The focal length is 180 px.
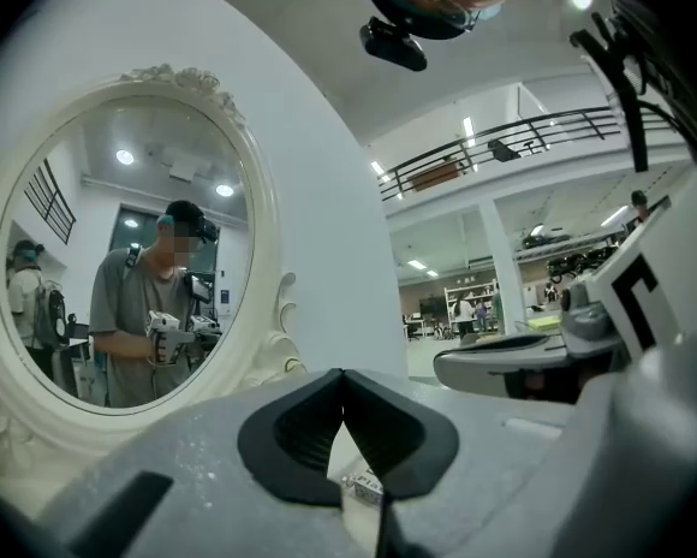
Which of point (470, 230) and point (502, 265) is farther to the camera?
point (470, 230)

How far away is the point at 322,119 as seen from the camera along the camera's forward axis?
2.254 feet

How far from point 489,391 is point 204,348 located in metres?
0.35

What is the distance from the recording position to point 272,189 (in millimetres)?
353

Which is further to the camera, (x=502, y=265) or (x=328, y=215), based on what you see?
(x=502, y=265)

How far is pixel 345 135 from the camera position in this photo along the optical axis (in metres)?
0.89

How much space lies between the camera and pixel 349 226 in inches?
25.93

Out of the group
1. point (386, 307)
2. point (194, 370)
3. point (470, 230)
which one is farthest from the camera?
point (470, 230)

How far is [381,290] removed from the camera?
30.91 inches

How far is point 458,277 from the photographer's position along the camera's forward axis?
4.86 m

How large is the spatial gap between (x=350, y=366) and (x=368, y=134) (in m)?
5.06

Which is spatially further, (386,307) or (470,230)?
(470,230)

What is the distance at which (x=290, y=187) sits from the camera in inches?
16.80

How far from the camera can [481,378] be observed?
96 millimetres

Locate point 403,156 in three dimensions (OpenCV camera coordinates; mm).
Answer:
(1420, -3142, 4098)

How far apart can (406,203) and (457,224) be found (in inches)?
41.00

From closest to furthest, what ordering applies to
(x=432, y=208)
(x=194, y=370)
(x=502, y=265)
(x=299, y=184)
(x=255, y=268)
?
(x=194, y=370) < (x=255, y=268) < (x=299, y=184) < (x=502, y=265) < (x=432, y=208)

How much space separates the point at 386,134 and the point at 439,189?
8.382ft

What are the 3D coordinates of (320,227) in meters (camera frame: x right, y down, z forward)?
(-0.080, -0.147, 0.505)

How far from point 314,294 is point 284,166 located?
34.4 cm

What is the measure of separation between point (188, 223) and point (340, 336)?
1.430 ft

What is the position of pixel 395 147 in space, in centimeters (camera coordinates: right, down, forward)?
(122.7, -336.1, 400.2)

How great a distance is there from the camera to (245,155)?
1.050ft
